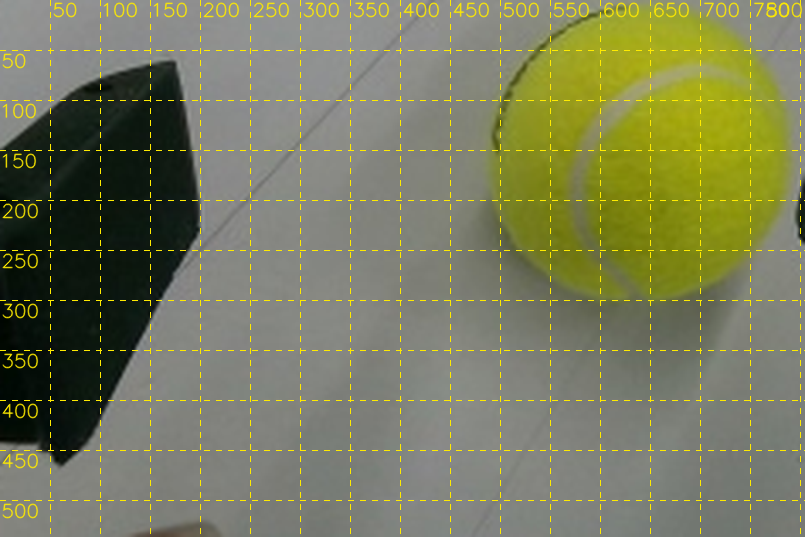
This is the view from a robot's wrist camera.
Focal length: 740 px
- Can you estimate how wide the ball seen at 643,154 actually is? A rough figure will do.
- ~6 centimetres.
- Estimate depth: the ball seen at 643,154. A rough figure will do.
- ~14 centimetres.
